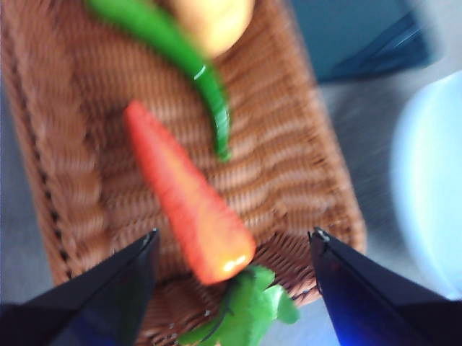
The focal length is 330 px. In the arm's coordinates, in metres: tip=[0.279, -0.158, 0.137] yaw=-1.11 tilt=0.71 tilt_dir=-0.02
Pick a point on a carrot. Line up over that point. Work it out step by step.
Carrot: at (184, 198)
Spot straight below the gripper: (195, 245)
Error right in the picture ≈ -0.006 m
Error up in the picture ≈ 0.029 m
Picture right, in the arm's axes = (cos(yaw), sin(yaw)) = (cos(-1.11), sin(-1.11)) = (0.445, -0.896)
Picture up, in the arm's axes = (-sin(yaw), cos(yaw)) = (0.896, 0.445)
Move = error right * picture right + error up * picture up = -0.006 * (0.445, -0.896) + 0.029 * (0.896, 0.445) = (0.023, 0.018) m
New position = tip + move = (0.279, -0.158) + (0.023, 0.018) = (0.302, -0.140) m
Distance to move = sqrt(0.023^2 + 0.018^2) = 0.029 m
Lined up before the move (within 0.02 m)? 0.029 >= 0.02, so no
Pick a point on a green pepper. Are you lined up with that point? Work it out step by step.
Green pepper: at (180, 61)
Spot straight below the gripper: (195, 245)
Error right in the picture ≈ -0.008 m
Error up in the picture ≈ 0.136 m
Picture right, in the arm's axes = (cos(yaw), sin(yaw)) = (cos(-1.11), sin(-1.11)) = (0.445, -0.896)
Picture up, in the arm's axes = (-sin(yaw), cos(yaw)) = (0.896, 0.445)
Move = error right * picture right + error up * picture up = -0.008 * (0.445, -0.896) + 0.136 * (0.896, 0.445) = (0.118, 0.068) m
New position = tip + move = (0.279, -0.158) + (0.118, 0.068) = (0.397, -0.090) m
Distance to move = sqrt(0.118^2 + 0.068^2) = 0.136 m
Lined up (within 0.02 m)? 0.136 >= 0.02, so no
